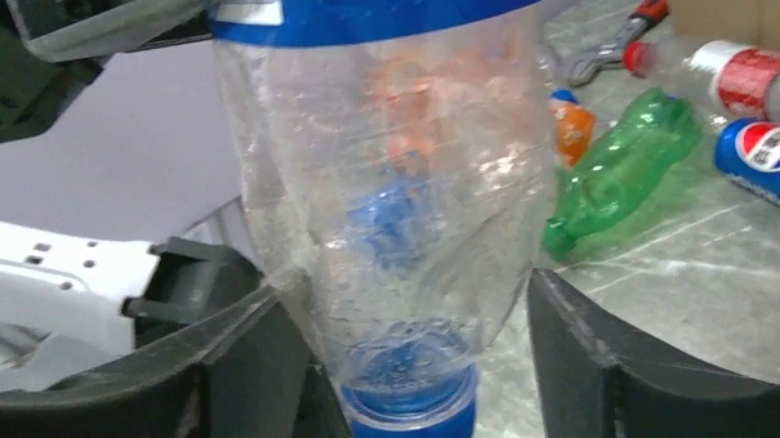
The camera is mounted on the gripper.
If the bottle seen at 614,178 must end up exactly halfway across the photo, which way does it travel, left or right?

left

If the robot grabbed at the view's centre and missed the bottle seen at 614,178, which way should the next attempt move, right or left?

right

